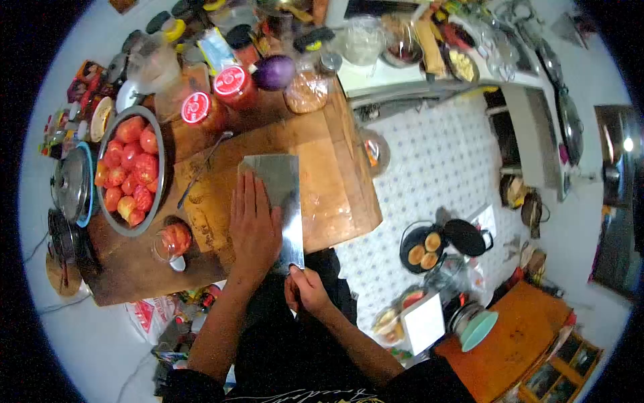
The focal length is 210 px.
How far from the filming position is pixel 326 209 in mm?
469

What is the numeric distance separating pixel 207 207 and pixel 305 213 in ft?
0.793

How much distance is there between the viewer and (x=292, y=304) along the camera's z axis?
1.170 feet

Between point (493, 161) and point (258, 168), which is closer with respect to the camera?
point (258, 168)

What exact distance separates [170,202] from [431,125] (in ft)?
4.702

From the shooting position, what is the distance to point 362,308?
1.316m

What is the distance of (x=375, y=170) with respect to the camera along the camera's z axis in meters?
1.032

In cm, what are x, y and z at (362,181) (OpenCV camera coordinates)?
(6.8, -5.8, 49.7)

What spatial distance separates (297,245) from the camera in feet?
1.195

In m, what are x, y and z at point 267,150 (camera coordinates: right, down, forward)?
(-0.151, -0.124, 0.438)

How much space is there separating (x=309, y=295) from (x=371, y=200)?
0.273 metres

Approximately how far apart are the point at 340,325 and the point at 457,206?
128.3 cm

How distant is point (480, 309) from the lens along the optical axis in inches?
42.01

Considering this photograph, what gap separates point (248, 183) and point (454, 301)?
5.010 ft

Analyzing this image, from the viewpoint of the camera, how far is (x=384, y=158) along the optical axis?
1032mm

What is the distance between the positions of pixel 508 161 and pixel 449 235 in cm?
93.2

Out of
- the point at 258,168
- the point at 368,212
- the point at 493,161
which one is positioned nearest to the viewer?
the point at 258,168

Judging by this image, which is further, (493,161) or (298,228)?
(493,161)

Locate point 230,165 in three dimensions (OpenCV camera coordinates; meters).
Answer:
(-0.239, -0.093, 0.429)

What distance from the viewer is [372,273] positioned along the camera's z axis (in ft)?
4.181

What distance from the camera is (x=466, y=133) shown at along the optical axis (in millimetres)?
1225

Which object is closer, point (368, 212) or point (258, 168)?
point (258, 168)

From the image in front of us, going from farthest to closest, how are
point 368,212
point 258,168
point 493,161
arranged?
point 493,161 > point 368,212 > point 258,168
